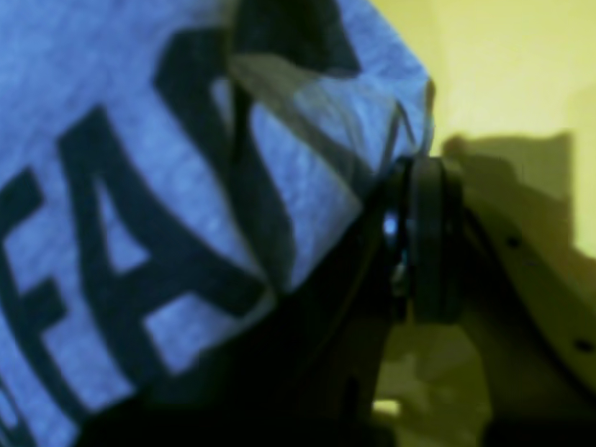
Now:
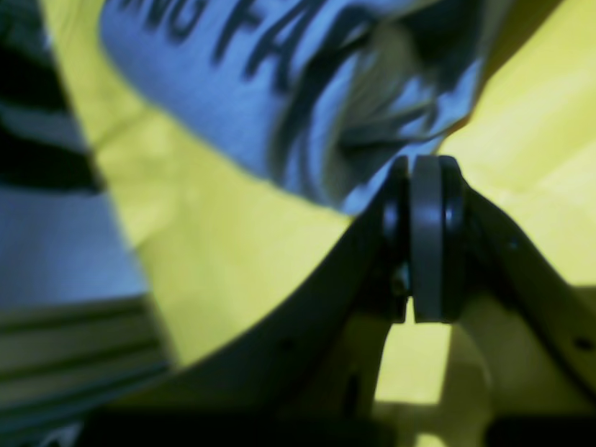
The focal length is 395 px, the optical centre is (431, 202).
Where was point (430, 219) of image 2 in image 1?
moved
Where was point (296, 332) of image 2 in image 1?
on the gripper
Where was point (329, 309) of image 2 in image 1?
on the gripper
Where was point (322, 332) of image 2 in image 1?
on the gripper
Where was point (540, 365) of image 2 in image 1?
on the gripper
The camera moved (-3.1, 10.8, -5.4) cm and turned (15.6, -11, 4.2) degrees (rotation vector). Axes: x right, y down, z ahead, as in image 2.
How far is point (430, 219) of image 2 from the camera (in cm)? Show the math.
In image 1: it moved, so can't triangulate
Estimated depth: about 9.0 cm
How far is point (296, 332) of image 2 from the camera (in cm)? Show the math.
In image 1: it moves with the camera, so can't triangulate
Estimated depth: about 6.0 cm
